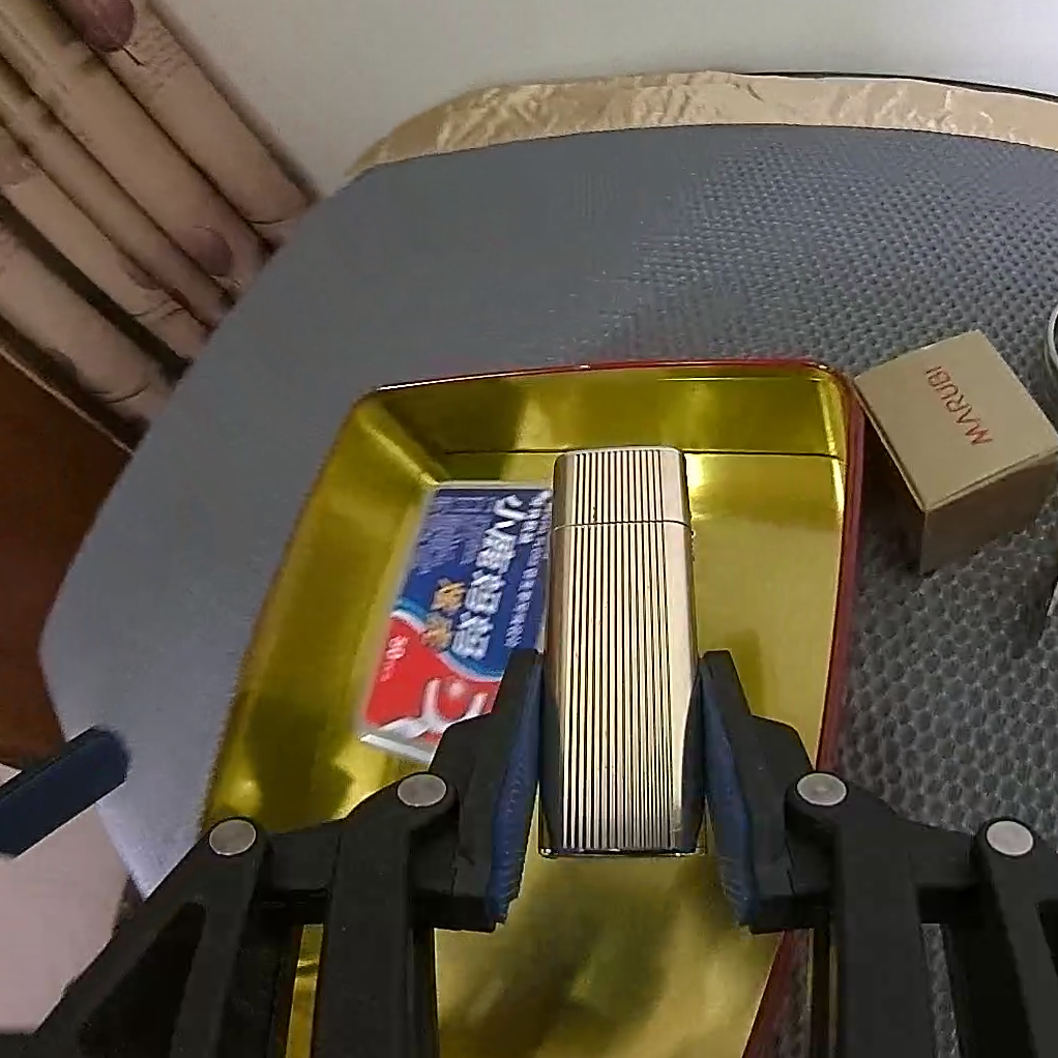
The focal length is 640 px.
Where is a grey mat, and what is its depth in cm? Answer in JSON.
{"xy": [832, 239], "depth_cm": 24.4}
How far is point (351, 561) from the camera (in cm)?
21.5
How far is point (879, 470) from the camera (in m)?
0.158
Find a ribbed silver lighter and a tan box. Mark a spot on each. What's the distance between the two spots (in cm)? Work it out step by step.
Ribbed silver lighter: at (620, 633), depth ≈ 11.1 cm
Tan box: at (962, 446), depth ≈ 13.7 cm
Difference across the image ≈ 9.0 cm
Depth difference = 13.7 - 11.1 = 2.6 cm
Straight-line distance = sqrt(difference across the image^2 + depth difference^2) = sqrt(9.0^2 + 2.6^2) = 9.4 cm
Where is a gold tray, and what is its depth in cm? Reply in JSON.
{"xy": [294, 570], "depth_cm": 19.6}
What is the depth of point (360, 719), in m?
0.170
